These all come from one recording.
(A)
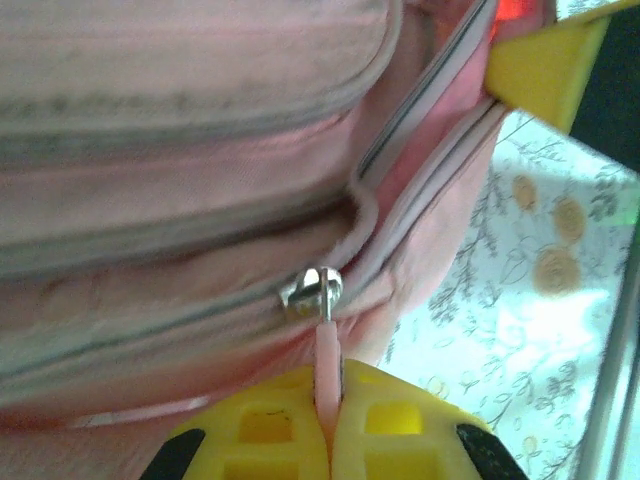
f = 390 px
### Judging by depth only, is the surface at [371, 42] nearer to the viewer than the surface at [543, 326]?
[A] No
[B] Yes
B

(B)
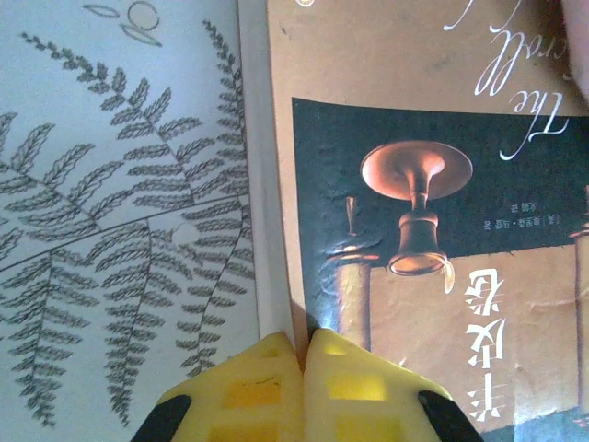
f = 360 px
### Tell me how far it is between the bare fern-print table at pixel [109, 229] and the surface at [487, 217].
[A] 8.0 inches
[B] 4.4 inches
B

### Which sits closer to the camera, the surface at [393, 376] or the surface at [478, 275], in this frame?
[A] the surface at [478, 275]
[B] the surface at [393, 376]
B

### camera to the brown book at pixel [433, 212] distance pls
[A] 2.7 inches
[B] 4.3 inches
B

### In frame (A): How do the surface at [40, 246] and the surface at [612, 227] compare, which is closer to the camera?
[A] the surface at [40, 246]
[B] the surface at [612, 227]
A

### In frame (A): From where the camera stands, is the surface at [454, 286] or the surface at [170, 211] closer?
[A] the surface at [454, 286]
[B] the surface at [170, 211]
B

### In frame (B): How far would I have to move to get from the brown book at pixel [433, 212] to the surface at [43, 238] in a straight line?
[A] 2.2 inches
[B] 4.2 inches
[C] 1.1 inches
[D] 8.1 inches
B

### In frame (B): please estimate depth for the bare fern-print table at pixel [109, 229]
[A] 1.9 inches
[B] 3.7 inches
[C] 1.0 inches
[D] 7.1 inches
B

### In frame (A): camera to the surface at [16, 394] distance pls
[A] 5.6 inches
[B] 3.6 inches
B

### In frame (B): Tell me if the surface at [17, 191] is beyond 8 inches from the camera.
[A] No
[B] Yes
A

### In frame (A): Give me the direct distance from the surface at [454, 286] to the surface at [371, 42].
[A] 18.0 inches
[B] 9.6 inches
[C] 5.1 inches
C

